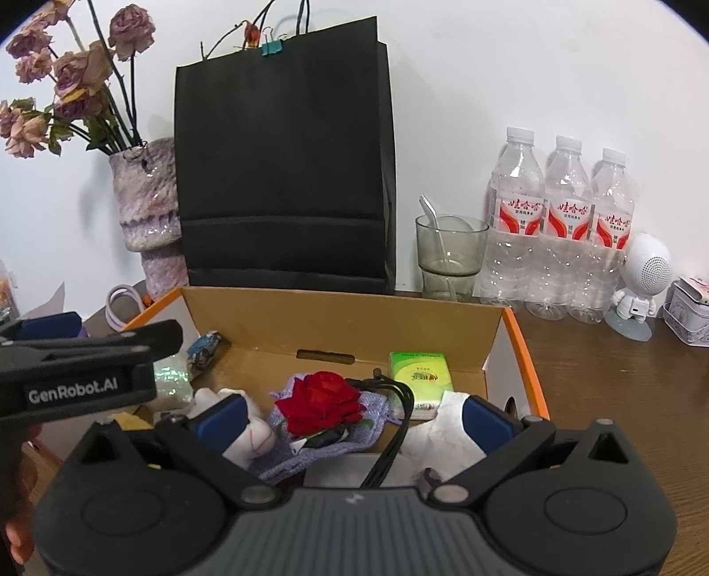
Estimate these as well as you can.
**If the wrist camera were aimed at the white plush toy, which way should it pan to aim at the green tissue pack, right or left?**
right

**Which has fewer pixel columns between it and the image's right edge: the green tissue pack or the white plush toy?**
the green tissue pack

